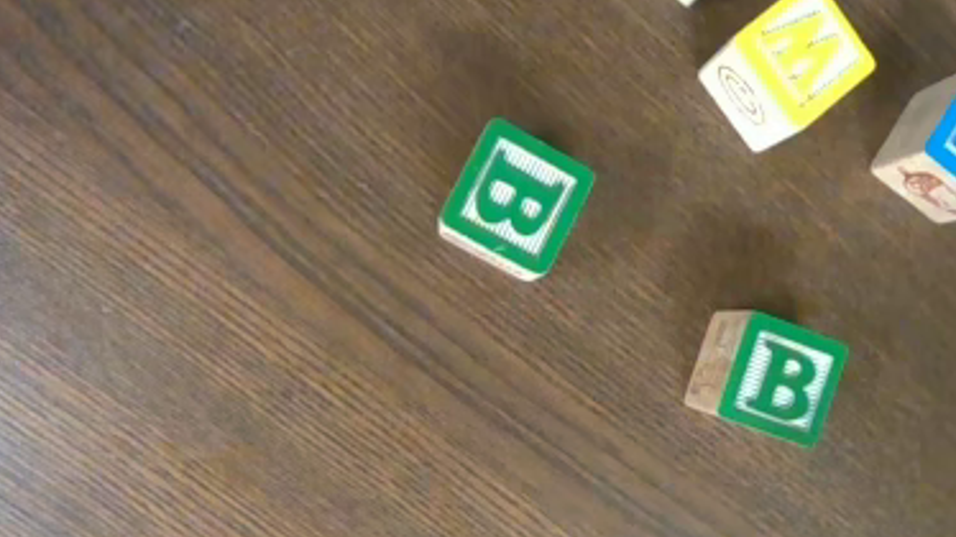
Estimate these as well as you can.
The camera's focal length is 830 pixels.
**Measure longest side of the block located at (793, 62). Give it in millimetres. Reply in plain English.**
The length of the block located at (793, 62) is about 40 mm.

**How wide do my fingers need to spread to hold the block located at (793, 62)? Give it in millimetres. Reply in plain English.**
To grasp the block located at (793, 62), the gripper must open about 28 mm.

